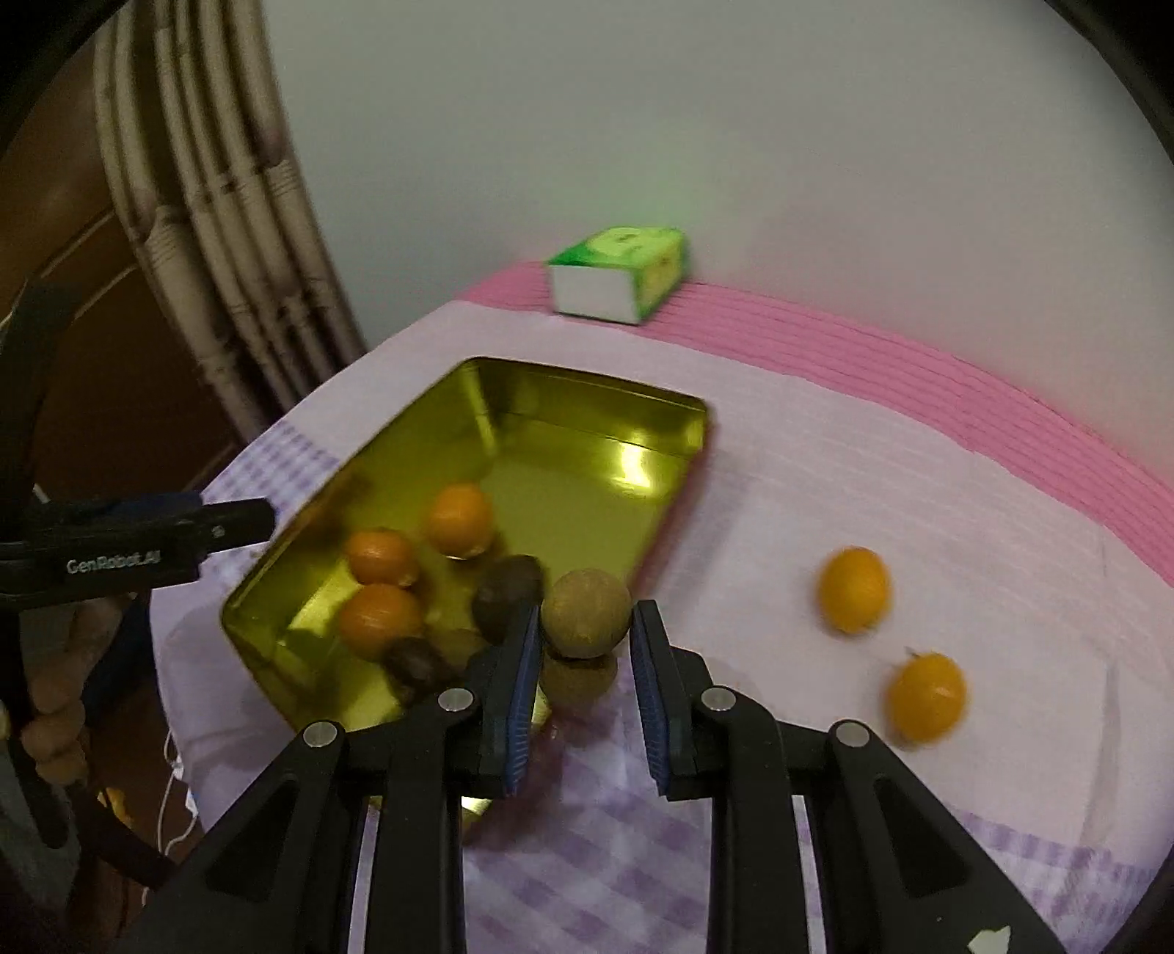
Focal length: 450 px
Ignore everything else; how wide is the bumpy round orange fruit @ <458, 525>?
Options: 3.5cm | 1.9cm
3.5cm
The bumpy round orange fruit @ <458, 525> is how far from the tissue box @ <617, 273>?
Options: 53.0cm | 26.8cm | 13.6cm
26.8cm
Which is nearer to us in this shot, the tissue box @ <617, 273> or the bumpy round orange fruit @ <458, 525>?
Options: the tissue box | the bumpy round orange fruit
the bumpy round orange fruit
